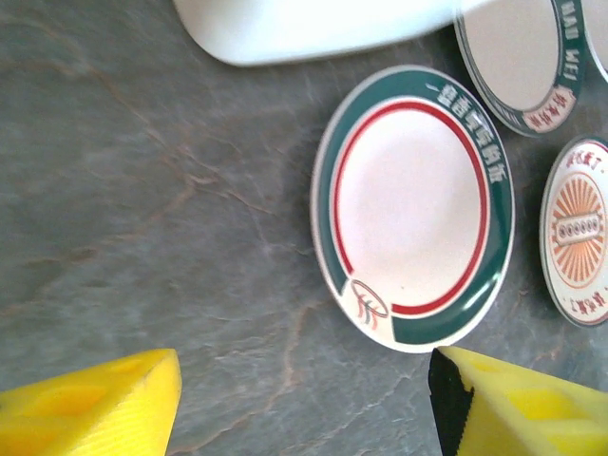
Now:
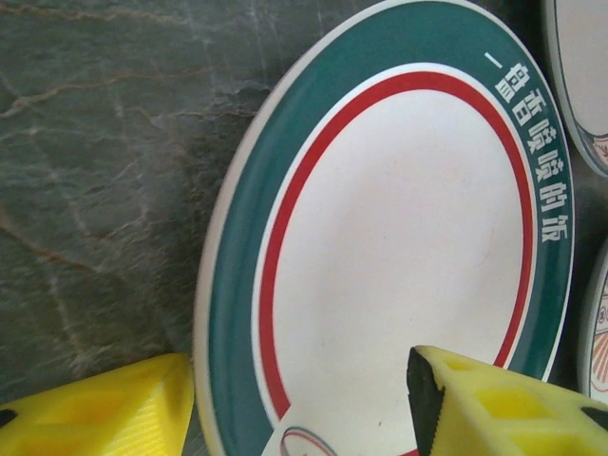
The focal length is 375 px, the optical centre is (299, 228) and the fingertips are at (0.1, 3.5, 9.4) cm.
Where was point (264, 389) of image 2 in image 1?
[341, 259]
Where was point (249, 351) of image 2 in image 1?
[332, 241]
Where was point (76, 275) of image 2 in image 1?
[261, 215]
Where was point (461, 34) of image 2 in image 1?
[409, 82]
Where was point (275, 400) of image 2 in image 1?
[346, 265]
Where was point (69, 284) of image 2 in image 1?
[260, 219]
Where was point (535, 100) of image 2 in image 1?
[464, 102]
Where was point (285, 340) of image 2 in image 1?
[347, 237]
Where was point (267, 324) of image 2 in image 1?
[338, 229]
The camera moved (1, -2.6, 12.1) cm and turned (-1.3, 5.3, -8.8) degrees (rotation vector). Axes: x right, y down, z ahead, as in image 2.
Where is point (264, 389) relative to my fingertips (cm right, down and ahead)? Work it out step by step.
In image 1: (341, 259)
Lens distortion: small
With the camera's turn undone = (341, 259) rotated by (1.3, -5.3, 8.8) degrees = (302, 254)
Parallax in y = 254 - 389 = -135 px
Pixels from centre = 254 - 228 = 26 px
Depth = (focal length * move down - pixels from centre * move ahead) / parallax = (375 * (-2.6) - 26 * 12.1) / (-135) = (-975 - 314.6) / (-135) = -1289.6 / (-135) = 9.6 cm
Right of the camera = (x - centre x) * depth / focal length = (264 - 299) * 9.6 / 375 = -0.9 cm
Down from the camera = (y - centre y) * depth / focal length = (389 - 228) * 9.6 / 375 = 4.1 cm
Offset = (right, down, depth) - fingertips = (-0.9, 4.1, 9.6) - (0.1, 3.5, 9.4) = (-1.0, 0.6, 0.2) cm
Would the fingertips close on that exact spot? yes
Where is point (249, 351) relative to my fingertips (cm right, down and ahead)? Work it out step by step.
In image 1: (332, 241)
Lens distortion: small
With the camera's turn undone = (332, 241) rotated by (1.3, -5.3, 8.8) degrees = (296, 235)
Parallax in y = 235 - 351 = -116 px
Pixels from centre = 235 - 228 = 7 px
Depth = (focal length * move down - pixels from centre * move ahead) / parallax = (375 * (-2.6) - 7 * 12.1) / (-116) = (-975 - 84.7) / (-116) = -1059.7 / (-116) = 9.1 cm
Right of the camera = (x - centre x) * depth / focal length = (249 - 299) * 9.1 / 375 = -1.2 cm
Down from the camera = (y - centre y) * depth / focal length = (351 - 228) * 9.1 / 375 = 3.0 cm
Offset = (right, down, depth) - fingertips = (-1.2, 3.0, 9.1) - (0.1, 3.5, 9.4) = (-1.3, -0.5, -0.3) cm
Would the fingertips close on that exact spot? yes
